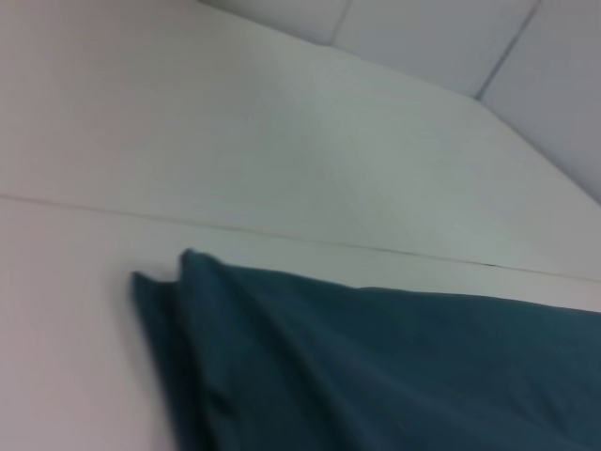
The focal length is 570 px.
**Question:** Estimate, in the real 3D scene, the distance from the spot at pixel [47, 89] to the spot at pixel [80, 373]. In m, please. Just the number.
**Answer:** 0.293

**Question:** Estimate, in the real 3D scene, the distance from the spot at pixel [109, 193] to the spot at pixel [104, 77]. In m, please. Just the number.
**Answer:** 0.191

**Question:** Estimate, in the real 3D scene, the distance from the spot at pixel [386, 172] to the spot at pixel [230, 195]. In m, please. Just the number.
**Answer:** 0.255

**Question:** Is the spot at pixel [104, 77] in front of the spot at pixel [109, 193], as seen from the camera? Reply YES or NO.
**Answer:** NO

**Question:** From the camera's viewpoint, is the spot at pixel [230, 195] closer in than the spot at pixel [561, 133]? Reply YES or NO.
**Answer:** YES

